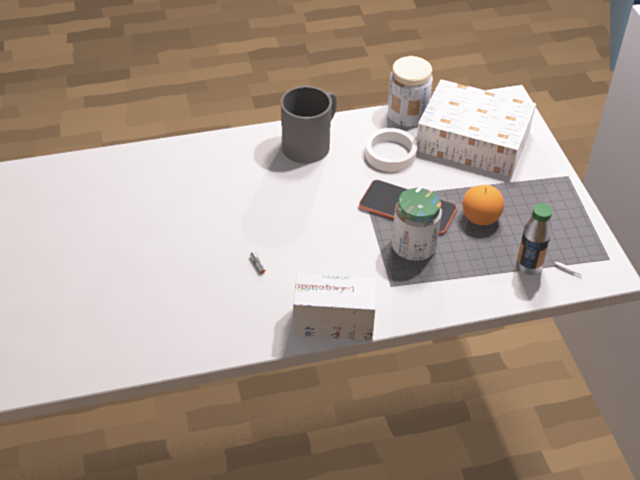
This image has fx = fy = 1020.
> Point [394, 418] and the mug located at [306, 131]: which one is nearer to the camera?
The mug located at [306, 131]
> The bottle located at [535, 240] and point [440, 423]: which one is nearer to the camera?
The bottle located at [535, 240]
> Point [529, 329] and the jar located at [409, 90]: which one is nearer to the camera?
The jar located at [409, 90]
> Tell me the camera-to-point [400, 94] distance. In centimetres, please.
189 centimetres
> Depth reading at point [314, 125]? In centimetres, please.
180 centimetres
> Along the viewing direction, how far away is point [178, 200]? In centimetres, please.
180 centimetres
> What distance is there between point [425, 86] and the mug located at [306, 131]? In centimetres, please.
24 centimetres
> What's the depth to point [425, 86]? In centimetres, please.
188 centimetres
